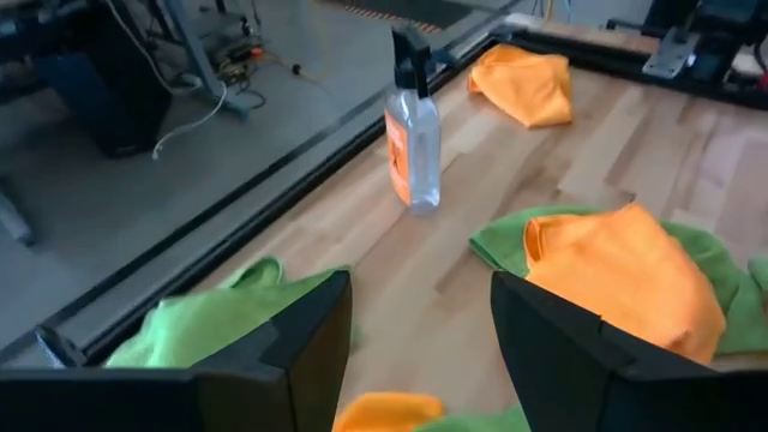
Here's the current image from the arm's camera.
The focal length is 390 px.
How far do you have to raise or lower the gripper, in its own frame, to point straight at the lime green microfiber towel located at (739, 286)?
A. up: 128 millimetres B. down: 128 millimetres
B
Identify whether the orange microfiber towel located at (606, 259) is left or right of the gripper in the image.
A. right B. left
A
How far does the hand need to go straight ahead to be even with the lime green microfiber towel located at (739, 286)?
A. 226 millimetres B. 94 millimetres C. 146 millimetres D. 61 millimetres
A
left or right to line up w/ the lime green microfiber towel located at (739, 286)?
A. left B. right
B
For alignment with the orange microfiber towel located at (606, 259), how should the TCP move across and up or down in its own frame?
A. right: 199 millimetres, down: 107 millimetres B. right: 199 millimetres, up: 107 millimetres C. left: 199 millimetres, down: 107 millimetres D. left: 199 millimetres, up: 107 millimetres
A
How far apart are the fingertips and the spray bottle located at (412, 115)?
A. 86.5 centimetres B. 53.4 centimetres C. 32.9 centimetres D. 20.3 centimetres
C
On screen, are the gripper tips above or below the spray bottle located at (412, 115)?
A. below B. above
A
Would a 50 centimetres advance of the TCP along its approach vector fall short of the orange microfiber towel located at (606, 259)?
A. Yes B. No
B
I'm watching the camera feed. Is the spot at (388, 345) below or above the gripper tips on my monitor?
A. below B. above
A
